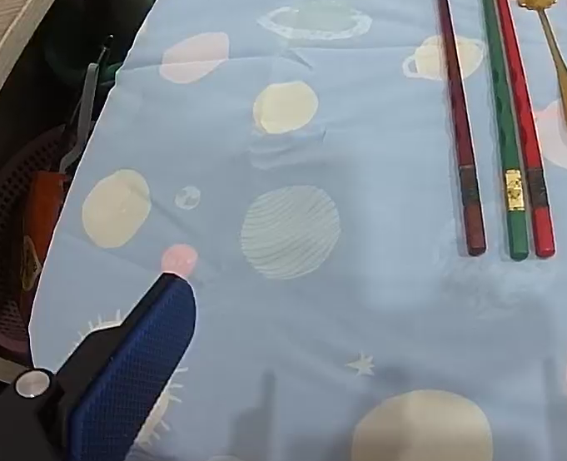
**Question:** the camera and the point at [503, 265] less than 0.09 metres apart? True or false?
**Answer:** false

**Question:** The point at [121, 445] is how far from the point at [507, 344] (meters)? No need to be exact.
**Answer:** 0.15 metres

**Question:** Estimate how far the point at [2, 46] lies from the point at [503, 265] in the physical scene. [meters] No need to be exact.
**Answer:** 0.31 metres

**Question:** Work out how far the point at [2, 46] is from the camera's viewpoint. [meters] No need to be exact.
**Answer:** 0.28 metres

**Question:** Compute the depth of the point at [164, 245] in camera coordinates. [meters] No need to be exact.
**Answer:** 0.25 metres

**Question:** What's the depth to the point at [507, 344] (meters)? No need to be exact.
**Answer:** 0.18 metres

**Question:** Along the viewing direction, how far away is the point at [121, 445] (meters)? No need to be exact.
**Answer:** 0.09 metres

